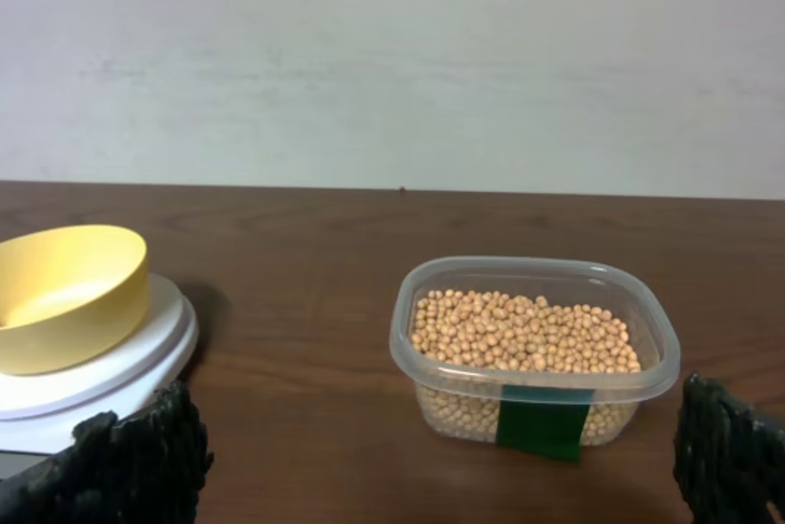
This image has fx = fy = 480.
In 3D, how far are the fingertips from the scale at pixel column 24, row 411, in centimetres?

about 29.9 cm

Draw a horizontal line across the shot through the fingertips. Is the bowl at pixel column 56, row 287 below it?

no

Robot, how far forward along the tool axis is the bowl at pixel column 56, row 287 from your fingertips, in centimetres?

about 22.5 cm

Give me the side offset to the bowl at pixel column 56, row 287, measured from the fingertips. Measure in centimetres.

left by 26.7 cm

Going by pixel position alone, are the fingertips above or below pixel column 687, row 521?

above

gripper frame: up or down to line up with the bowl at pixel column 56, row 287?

down

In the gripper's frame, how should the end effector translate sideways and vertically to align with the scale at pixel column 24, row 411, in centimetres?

left by 23.5 cm / down by 12.0 cm

